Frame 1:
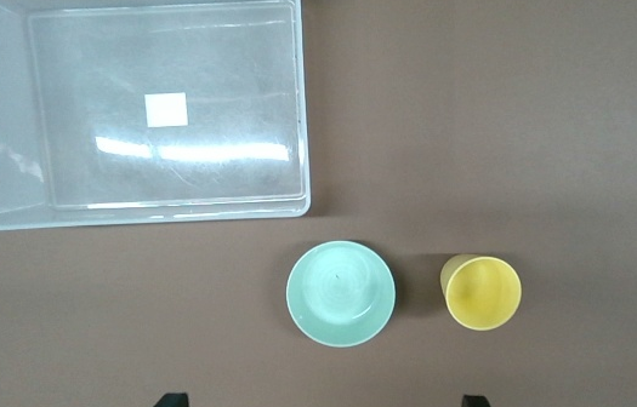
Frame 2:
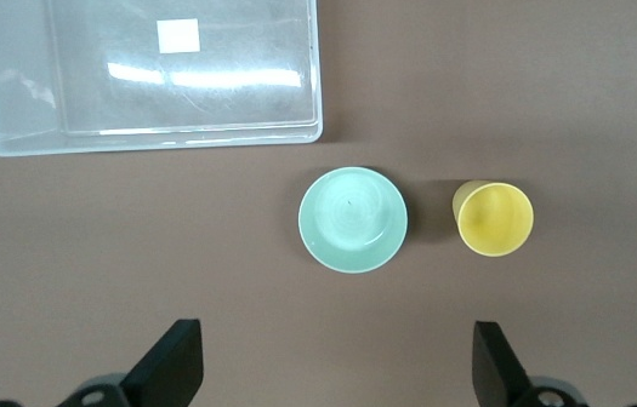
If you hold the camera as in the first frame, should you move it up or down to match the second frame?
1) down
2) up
1
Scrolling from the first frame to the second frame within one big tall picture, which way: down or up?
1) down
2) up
1
